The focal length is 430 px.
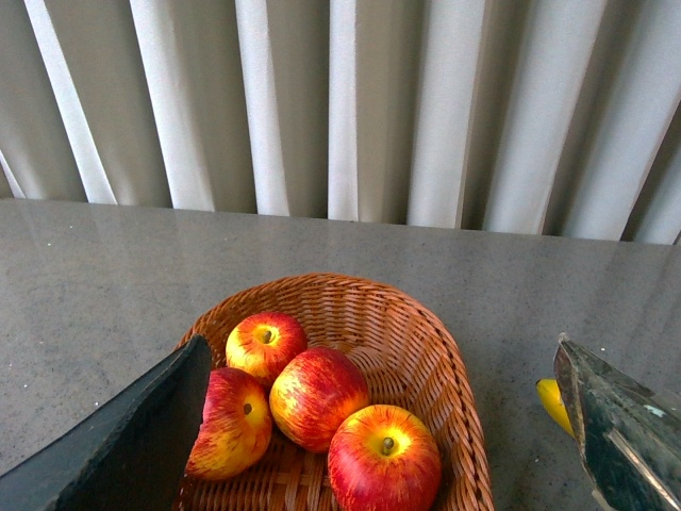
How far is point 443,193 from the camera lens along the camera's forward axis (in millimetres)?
658

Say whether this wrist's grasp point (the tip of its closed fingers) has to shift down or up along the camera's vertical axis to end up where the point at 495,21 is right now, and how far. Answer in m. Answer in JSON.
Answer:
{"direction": "up", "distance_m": 0.322}

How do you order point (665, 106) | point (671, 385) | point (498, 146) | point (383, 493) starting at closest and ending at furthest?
point (383, 493), point (671, 385), point (665, 106), point (498, 146)

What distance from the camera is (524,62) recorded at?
0.553m

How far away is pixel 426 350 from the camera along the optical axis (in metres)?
0.369

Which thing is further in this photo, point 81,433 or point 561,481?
point 561,481

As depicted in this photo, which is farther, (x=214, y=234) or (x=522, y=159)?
(x=214, y=234)

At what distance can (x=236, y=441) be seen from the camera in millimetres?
276

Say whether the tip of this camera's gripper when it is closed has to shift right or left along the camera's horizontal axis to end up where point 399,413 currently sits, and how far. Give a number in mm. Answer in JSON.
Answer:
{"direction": "right", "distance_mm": 30}

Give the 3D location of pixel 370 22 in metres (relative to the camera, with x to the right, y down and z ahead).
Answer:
(0.038, -0.297, 0.525)

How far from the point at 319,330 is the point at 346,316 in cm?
3.2

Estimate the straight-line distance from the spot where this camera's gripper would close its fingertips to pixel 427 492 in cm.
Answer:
18.6

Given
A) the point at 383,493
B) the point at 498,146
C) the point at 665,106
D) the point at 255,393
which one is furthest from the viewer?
the point at 498,146

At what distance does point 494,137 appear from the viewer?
63.7 cm

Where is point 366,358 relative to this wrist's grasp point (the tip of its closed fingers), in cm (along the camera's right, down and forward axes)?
(1.7, 7.3, 31.4)

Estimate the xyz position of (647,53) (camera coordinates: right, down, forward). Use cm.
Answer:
(38.1, -25.7, 52.1)

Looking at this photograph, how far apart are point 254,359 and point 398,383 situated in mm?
134

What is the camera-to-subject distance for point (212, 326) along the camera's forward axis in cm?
38.8

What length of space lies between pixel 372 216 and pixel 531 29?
0.332 m

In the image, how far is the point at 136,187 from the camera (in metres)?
0.729

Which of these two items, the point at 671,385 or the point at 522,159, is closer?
the point at 671,385

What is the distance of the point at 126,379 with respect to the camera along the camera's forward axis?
1.356 ft

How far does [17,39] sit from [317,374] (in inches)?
27.40

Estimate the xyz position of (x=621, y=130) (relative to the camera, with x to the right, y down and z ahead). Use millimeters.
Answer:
(386, -179, 575)

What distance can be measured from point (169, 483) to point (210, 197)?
66.9cm

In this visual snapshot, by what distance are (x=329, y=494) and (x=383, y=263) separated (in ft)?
1.143

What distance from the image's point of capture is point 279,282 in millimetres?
433
